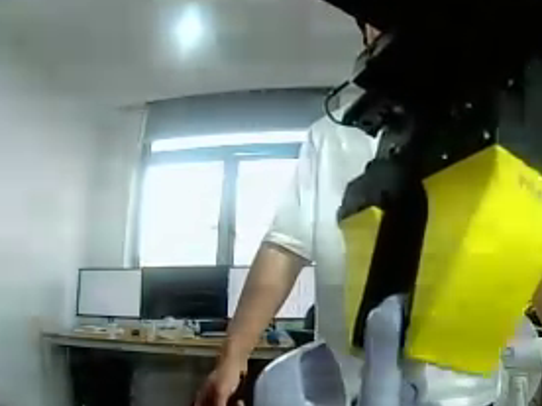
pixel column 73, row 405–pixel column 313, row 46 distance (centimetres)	294.1
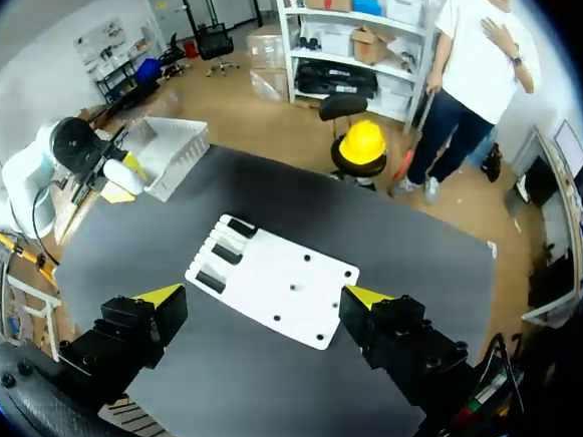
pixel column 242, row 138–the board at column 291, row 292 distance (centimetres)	161.3
